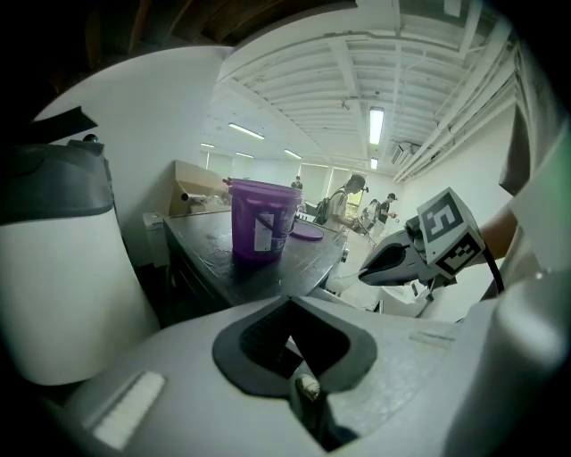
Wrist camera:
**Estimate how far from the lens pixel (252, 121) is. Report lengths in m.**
2.82

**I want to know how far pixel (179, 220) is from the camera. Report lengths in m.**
0.40

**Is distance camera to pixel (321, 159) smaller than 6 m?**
yes

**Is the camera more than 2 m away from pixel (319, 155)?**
yes

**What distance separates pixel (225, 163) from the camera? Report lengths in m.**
4.57

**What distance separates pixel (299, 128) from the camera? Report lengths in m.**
2.90

